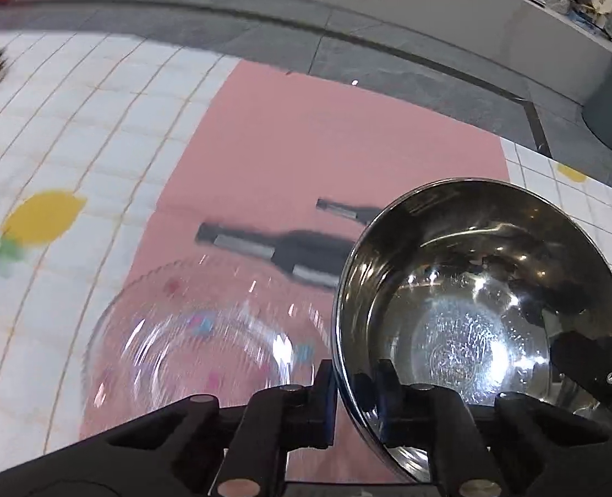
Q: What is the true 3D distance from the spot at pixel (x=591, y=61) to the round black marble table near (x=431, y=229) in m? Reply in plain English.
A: I don't see the round black marble table anywhere in the frame.
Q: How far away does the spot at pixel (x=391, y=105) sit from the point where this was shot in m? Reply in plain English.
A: The spot at pixel (x=391, y=105) has a depth from the camera of 0.400 m.
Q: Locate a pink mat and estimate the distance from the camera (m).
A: (x=332, y=147), 0.350 m
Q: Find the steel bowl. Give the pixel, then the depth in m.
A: (x=480, y=301), 0.175 m
